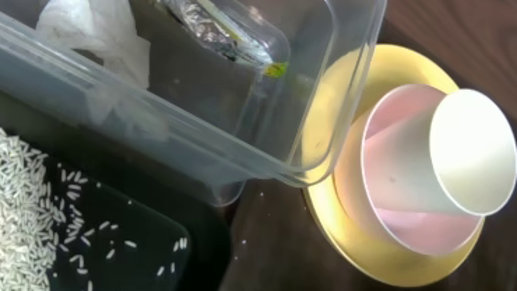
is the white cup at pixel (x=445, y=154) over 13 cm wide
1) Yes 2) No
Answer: 2)
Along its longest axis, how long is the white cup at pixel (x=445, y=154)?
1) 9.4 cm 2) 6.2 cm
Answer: 1)
